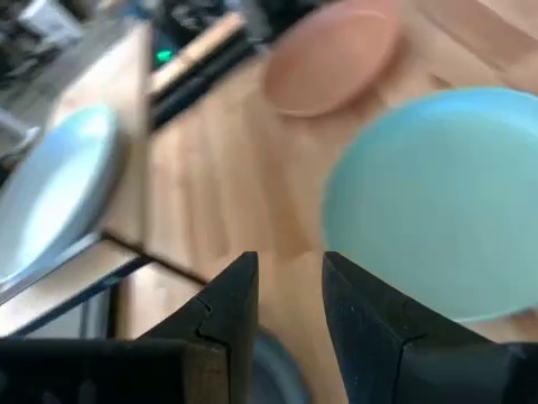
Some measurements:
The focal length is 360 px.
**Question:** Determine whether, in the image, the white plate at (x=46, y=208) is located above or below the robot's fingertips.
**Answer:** In the image, the white plate at (x=46, y=208) is above the robot's fingertips.

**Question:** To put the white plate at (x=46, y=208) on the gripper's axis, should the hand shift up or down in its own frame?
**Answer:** It's down.

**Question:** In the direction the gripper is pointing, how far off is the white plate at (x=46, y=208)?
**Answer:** Looks like 26 cm.

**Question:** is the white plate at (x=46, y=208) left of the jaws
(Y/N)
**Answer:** Y.

